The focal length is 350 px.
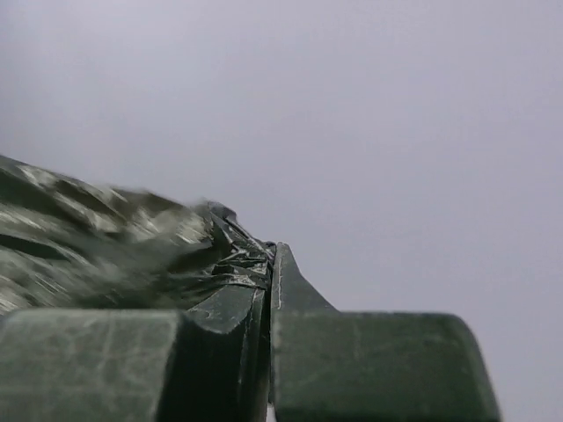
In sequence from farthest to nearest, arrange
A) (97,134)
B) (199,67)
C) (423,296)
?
(97,134), (199,67), (423,296)

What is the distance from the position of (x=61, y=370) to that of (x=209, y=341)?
0.055 feet

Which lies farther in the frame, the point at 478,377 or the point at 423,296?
the point at 423,296

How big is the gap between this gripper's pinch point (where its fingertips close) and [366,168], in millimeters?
279

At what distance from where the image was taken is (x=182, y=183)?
0.506 m

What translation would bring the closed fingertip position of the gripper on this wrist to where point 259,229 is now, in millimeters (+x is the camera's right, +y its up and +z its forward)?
(-33, -10, 325)

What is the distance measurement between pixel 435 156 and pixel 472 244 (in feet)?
0.343

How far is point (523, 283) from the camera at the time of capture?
0.365 m

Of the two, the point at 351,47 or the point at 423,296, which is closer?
the point at 351,47

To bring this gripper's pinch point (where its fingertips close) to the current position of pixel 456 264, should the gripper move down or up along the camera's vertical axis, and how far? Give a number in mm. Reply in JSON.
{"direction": "down", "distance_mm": 43}

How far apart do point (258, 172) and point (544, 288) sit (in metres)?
0.351

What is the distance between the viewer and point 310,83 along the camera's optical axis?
410mm

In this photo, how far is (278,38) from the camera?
41.9cm

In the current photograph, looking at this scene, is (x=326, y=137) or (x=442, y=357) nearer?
(x=442, y=357)

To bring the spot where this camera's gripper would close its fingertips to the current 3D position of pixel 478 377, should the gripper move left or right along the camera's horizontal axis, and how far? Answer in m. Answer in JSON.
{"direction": "right", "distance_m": 0.022}

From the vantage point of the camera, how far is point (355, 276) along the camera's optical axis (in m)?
0.437

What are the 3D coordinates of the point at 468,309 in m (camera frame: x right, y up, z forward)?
(0.207, -0.116, 0.394)

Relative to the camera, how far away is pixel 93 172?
1.840 feet

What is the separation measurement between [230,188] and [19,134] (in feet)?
1.385

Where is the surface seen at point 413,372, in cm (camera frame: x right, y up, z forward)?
(1.1, -1.4, 3.0)

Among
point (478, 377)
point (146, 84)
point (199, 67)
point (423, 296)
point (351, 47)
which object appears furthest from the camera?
point (146, 84)

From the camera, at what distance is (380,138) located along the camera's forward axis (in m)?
0.390

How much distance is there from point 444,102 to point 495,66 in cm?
5.5

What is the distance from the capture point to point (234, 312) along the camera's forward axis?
7.7cm

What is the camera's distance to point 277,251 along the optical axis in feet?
0.441

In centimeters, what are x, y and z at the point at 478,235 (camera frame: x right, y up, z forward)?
(20.5, -2.8, 37.0)

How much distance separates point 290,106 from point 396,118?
5.01 inches
